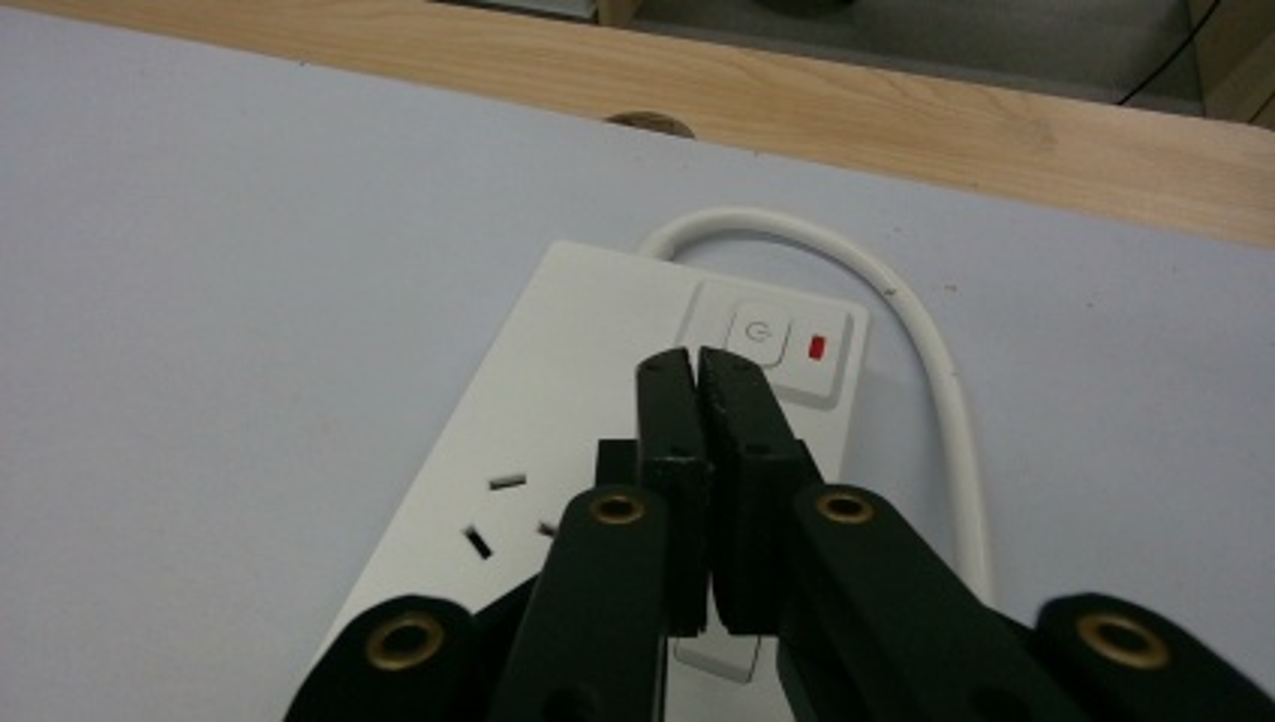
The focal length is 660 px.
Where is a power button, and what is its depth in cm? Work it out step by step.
Position in the image: (762, 323)
Edge pixels: (733, 327), (786, 340)
Apparent span = √((786 - 733)² + (340 - 327)²) = 55 px
True span ≈ 1.3 cm
Depth = focal length · true span / apparent span = 660 · 1.3 / 55 = 15.6 cm
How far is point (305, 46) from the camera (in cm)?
33.3
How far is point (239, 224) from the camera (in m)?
0.225
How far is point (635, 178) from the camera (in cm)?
22.9
